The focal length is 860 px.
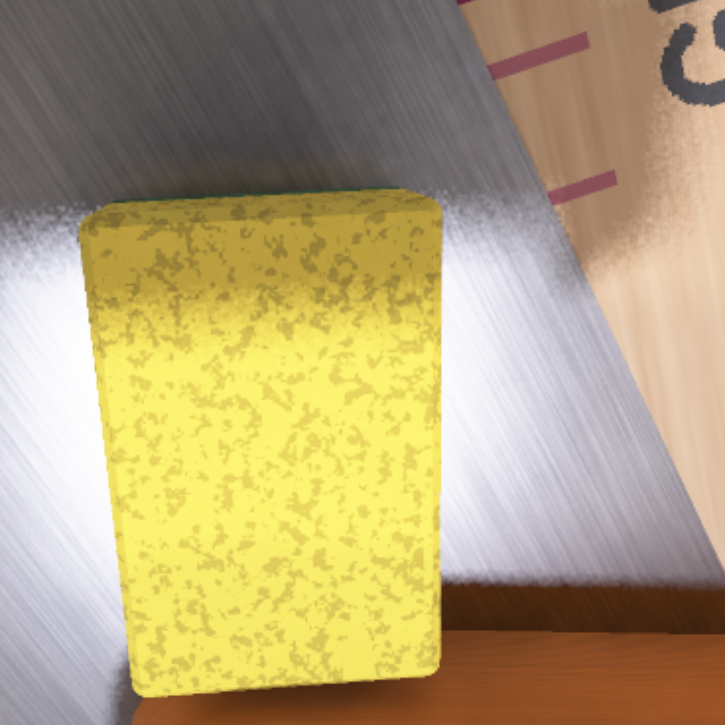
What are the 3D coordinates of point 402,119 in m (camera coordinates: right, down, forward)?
(0.007, -0.046, 0.169)

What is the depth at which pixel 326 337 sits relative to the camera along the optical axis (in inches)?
5.71

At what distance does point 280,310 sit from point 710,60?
0.101m

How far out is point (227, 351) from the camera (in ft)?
0.470

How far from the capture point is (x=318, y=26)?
16.2 centimetres

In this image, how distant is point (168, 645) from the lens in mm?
156

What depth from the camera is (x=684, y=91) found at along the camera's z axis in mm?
178

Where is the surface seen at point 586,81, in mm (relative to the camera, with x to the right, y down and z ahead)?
(43, -54, 175)

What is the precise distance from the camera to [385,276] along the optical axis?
0.144 m

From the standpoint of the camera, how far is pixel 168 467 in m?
0.147

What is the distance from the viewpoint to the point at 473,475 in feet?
0.624

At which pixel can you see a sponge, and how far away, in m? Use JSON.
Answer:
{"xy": [270, 434], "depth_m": 0.148}
